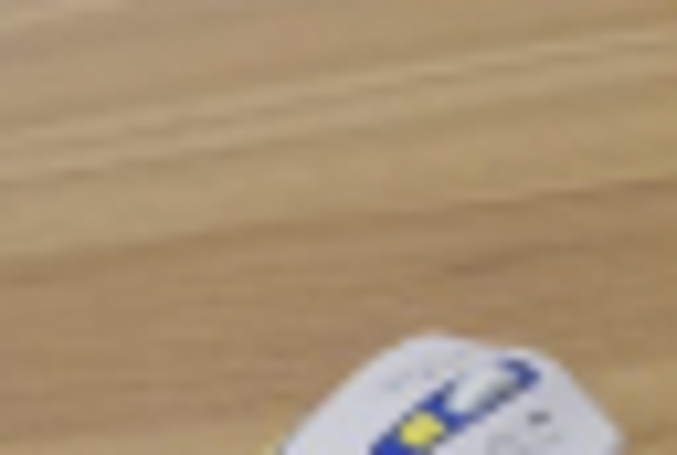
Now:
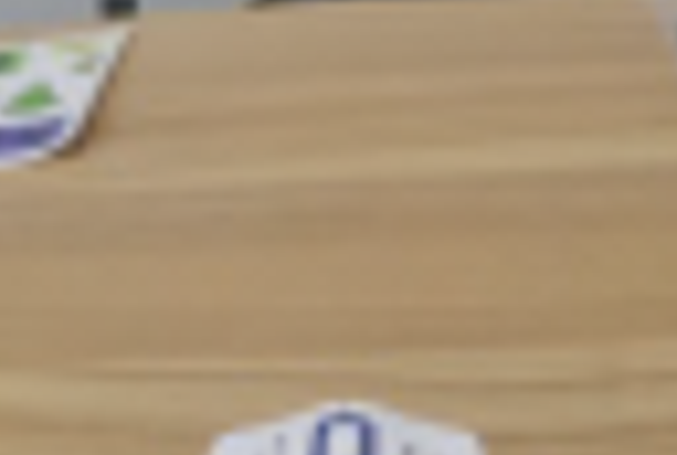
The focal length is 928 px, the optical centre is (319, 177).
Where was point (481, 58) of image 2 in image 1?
out of view
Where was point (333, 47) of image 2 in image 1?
out of view
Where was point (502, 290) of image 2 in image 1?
[126, 74]
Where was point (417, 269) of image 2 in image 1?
[69, 70]
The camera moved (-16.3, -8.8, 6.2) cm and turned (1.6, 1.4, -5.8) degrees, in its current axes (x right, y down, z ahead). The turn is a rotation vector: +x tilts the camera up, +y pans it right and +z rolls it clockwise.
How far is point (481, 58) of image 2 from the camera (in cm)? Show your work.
Match in image 1: out of view, so can't triangulate
Depth ≈ 49.9 cm
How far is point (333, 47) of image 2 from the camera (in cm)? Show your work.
Match in image 1: out of view, so can't triangulate
Depth ≈ 52.7 cm
